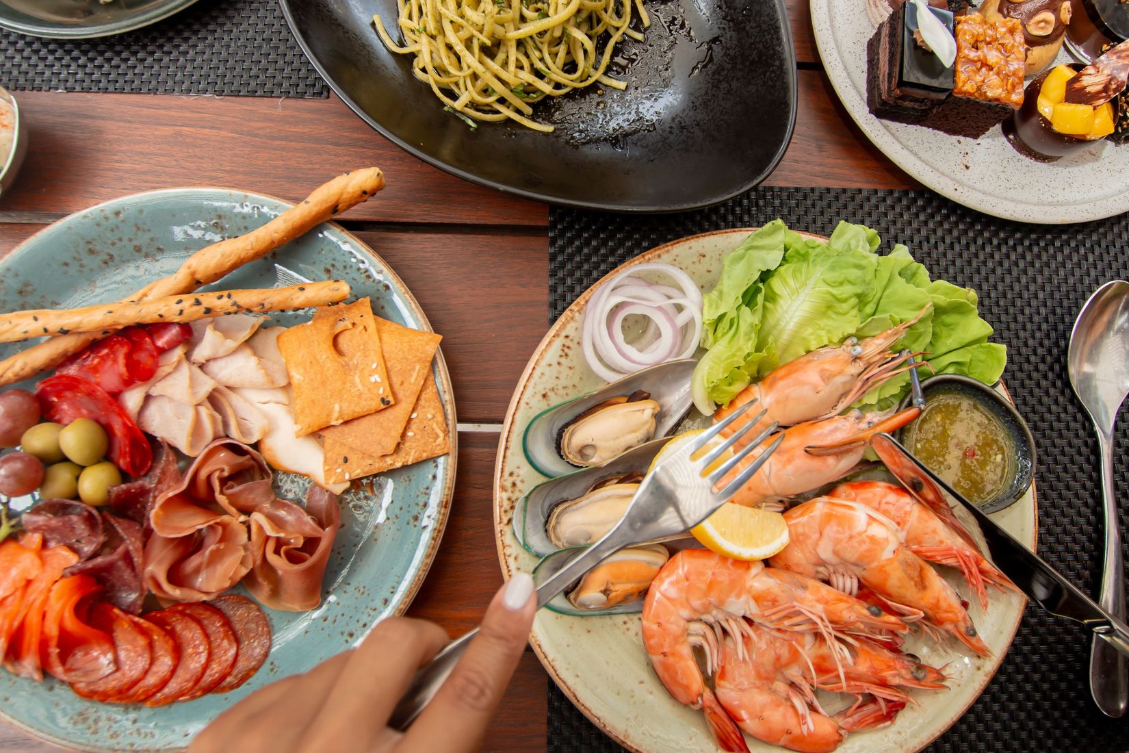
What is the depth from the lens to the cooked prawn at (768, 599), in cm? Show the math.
Opposite edges: (645, 645), (842, 734)
True size across the line of sight ≈ 11.2 cm
Size in pixels = √((842 - 645)² + (734 - 645)²) = 216 px
Focal length ≈ 950 px
Depth = focal length · true size / size in pixels = 950 · 11.2 / 216 = 49.3 cm
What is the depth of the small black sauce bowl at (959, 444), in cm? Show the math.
Opposite edges: (921, 387), (1033, 478)
True size across the line of sight ≈ 7.8 cm
Size in pixels = √((1033 - 921)² + (478 - 387)²) = 144 px
Depth = focal length · true size / size in pixels = 950 · 7.8 / 144 = 51.5 cm
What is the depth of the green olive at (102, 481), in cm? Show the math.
Opposite edges: (101, 460), (100, 506)
True size across the line of sight ≈ 2.3 cm
Size in pixels = √((101 - 100)² + (506 - 460)²) = 46 px
Depth = focal length · true size / size in pixels = 950 · 2.3 / 46 = 47.5 cm
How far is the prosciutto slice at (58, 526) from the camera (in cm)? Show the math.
Opposite edges: (26, 511), (103, 543)
True size across the line of sight ≈ 4.2 cm
Size in pixels = √((103 - 26)² + (543 - 511)²) = 83 px
Depth = focal length · true size / size in pixels = 950 · 4.2 / 83 = 48.1 cm
